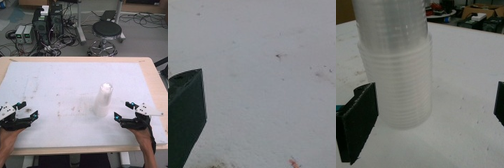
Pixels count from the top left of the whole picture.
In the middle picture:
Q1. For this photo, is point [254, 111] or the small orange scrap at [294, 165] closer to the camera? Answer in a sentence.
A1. Between the small orange scrap at [294, 165] and point [254, 111], the nearer to the camera turns out to be the small orange scrap at [294, 165].

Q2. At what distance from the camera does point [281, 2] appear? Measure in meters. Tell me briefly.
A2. The camera sees point [281, 2] at a depth of 0.405 m.

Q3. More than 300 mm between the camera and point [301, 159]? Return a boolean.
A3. false

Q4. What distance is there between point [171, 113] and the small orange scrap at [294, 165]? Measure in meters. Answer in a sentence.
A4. The actual distance between point [171, 113] and the small orange scrap at [294, 165] is close to 0.099 m.

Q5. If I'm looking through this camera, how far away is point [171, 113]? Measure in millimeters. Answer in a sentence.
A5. Seen from the camera, point [171, 113] lies at a depth of 75 mm.

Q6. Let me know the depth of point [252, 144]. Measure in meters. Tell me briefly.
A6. The depth of point [252, 144] is 0.159 m.

